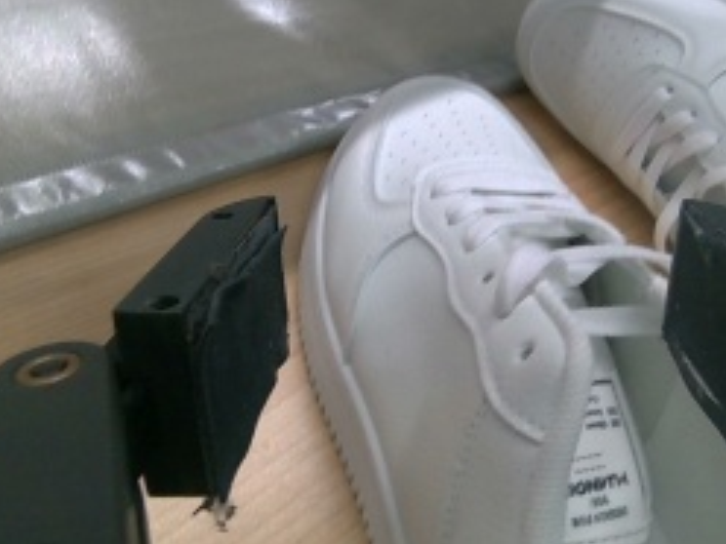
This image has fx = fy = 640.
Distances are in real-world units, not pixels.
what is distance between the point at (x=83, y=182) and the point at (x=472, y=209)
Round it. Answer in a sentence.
That's roughly 16 cm.
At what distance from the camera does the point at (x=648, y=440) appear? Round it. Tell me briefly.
Depth: 18 cm.
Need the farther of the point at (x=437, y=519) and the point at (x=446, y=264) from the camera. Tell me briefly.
Farther: the point at (x=446, y=264)
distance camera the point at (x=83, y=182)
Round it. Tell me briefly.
About 26 cm from the camera.
